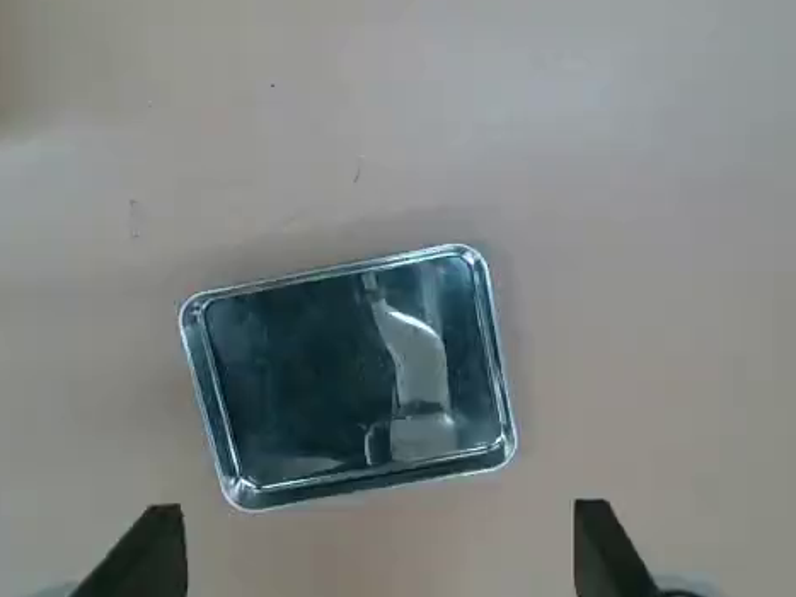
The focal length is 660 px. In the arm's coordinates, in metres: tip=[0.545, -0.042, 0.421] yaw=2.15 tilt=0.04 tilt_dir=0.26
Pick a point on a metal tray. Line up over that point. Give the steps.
Metal tray: pixel (348, 377)
Where the gripper would land: (418, 265)
Error right in the image ≈ -0.063 m
Error up in the image ≈ -0.100 m
Image right, in the arm's axes = (cos(yaw), sin(yaw)) = (cos(2.15), sin(2.15)) = (-0.547, 0.837)
Image up, in the arm's axes = (-sin(yaw), cos(yaw)) = (-0.837, -0.547)
Move = error right × image right + error up × image up = -0.063 × (-0.547, 0.837) + (-0.100) × (-0.837, -0.547) = (0.118, 0.002) m
Target = tip + move = (0.545, -0.042) + (0.118, 0.002) = (0.663, -0.040) m
Length of the move = √(0.118² + 0.002²) = 0.118 m
Lined up to begin with (within 0.02 m)? 0.118 ≥ 0.02, so no
